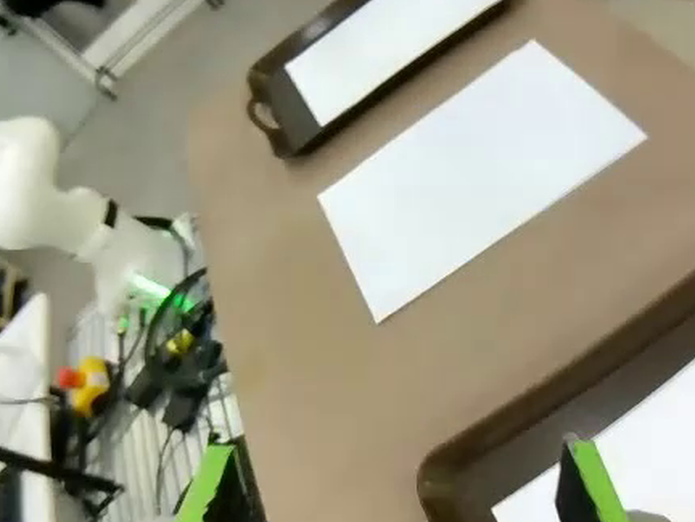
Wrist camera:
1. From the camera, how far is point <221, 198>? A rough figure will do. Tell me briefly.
Judging by eye, point <221, 198> is 32 inches from the camera.
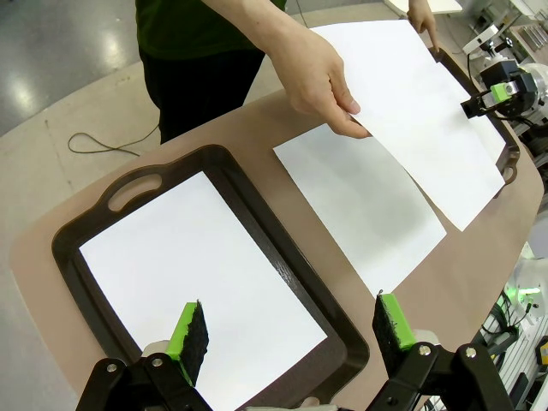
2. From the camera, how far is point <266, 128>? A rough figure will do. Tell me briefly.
Judging by eye, point <266, 128> is 20 inches from the camera.
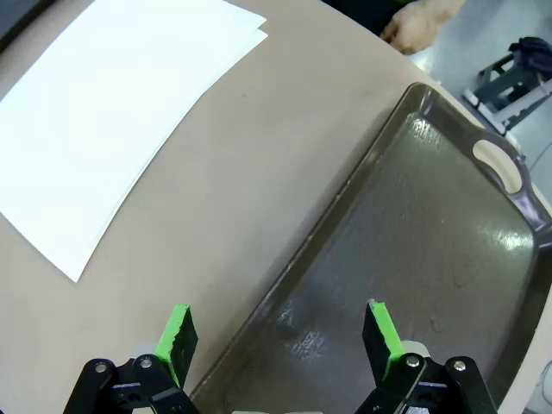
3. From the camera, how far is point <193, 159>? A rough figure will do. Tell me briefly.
Judging by eye, point <193, 159> is 10 inches from the camera.
